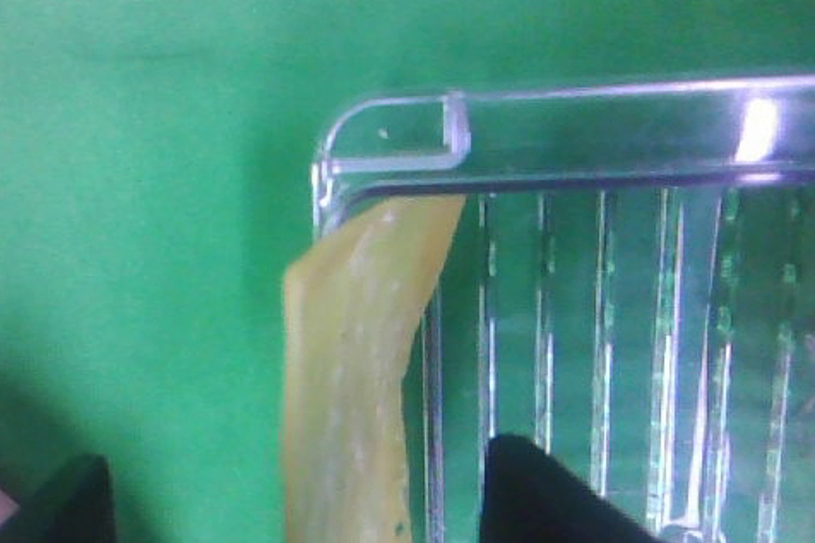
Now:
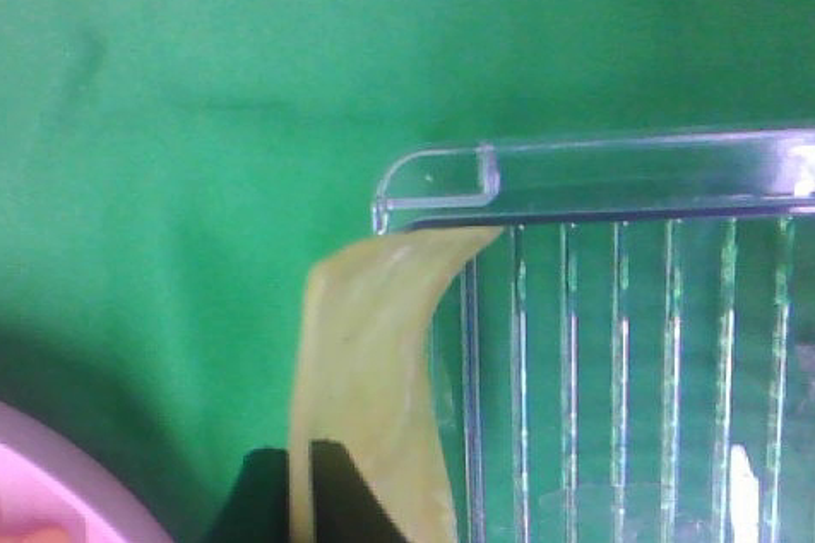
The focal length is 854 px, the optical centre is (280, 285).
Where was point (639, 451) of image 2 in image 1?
[622, 455]
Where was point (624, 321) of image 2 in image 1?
[608, 307]
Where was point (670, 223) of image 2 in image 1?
[665, 192]
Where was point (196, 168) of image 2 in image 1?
[102, 129]
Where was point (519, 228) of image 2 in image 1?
[490, 196]
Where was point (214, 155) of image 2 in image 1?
[124, 113]
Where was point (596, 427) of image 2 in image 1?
[574, 428]
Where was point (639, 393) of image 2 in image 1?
[623, 390]
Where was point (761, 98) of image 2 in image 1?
[769, 42]
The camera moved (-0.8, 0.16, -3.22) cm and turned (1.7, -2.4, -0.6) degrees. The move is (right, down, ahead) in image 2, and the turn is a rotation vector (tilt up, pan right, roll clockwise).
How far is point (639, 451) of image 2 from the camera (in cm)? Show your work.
In image 1: (622, 455)
Lens distortion: small
Without the rotation = (622, 455) rotated by (-1.7, 2.4, 0.6) degrees = (665, 489)
Disparity in y = 489 - 451 = 38 px
Pixels from centre = 489 - 285 = 204 px
Depth = (focal length * move down - pixels from centre * move ahead) / disparity = (854 * 0.16 - 204 * (-3.22)) / 38 = (136.64 - (-656.88)) / 38 = 793.52 / 38 = 20.9 cm
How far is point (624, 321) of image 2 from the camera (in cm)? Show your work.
In image 1: (608, 307)
Lens distortion: small
Without the rotation = (608, 307) rotated by (-1.7, 2.4, 0.6) degrees = (650, 337)
Disparity in x = 650 - 624 = 26 px
Pixels from centre = 650 - 280 = 370 px
Depth = (focal length * move right - pixels from centre * move ahead) / disparity = (854 * (-0.8) - 370 * (-3.22)) / 26 = (-683.2 - (-1191.4)) / 26 = 508.2 / 26 = 19.5 cm
